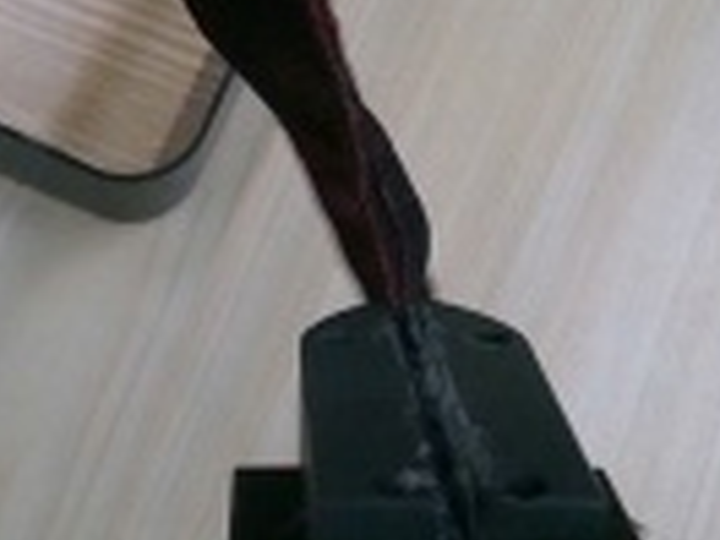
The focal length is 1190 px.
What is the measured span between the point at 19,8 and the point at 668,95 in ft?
0.559

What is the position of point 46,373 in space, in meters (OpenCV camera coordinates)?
(-0.073, 0.024, 0.272)

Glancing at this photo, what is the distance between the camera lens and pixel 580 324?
0.984 ft

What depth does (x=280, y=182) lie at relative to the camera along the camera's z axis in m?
0.297

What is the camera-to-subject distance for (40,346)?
0.273 metres

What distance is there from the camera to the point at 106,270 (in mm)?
282

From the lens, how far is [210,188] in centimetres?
29.3

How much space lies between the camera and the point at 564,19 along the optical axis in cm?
32.6

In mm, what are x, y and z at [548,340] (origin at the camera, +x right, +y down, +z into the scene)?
(46, 18, 297)

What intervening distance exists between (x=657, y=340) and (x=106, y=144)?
0.145 m

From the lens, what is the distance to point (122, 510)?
0.266 metres

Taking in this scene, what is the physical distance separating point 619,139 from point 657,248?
31mm

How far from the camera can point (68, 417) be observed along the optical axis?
270mm

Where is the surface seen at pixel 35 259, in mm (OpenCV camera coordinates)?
(-78, -2, 279)

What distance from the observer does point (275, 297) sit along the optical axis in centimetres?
28.8

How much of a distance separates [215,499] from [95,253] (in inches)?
2.58
